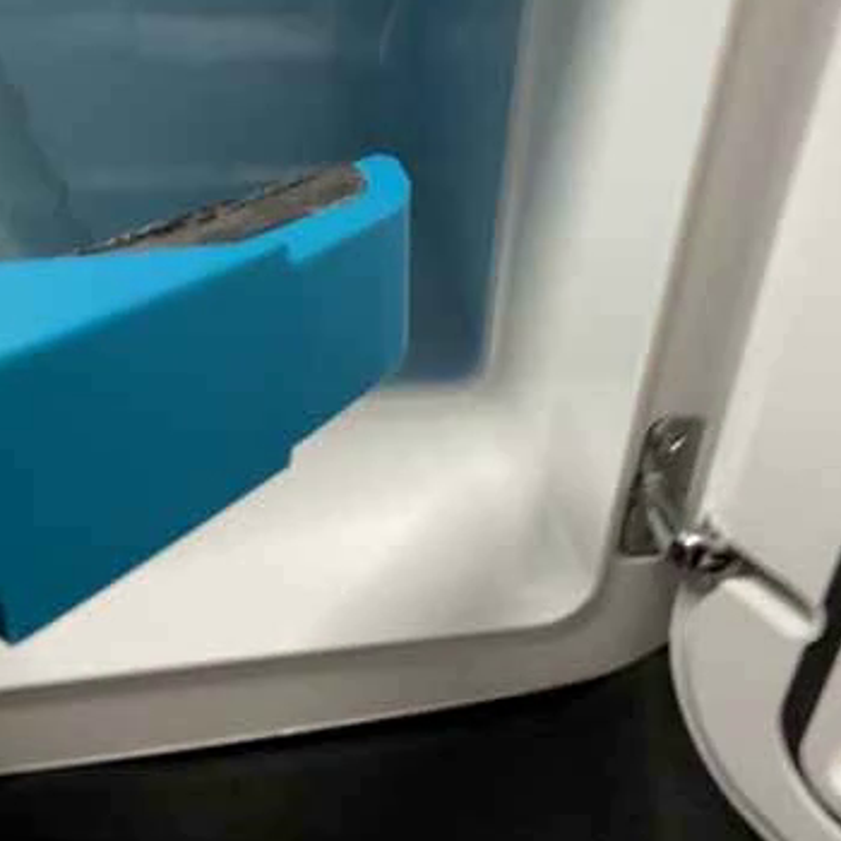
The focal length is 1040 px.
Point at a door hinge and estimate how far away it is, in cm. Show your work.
Pixel: (661, 529)
Edges: (646, 432), (686, 573)
Apparent span = √((686 − 646)² + (573 − 432)²) = 147 px
Real span ≈ 2.6 cm
Depth = focal length × real span ÷ apparent span = 1040 × 2.6 ÷ 147 = 18.4 cm
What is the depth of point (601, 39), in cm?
19.1
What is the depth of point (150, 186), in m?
0.37
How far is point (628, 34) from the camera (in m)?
0.18
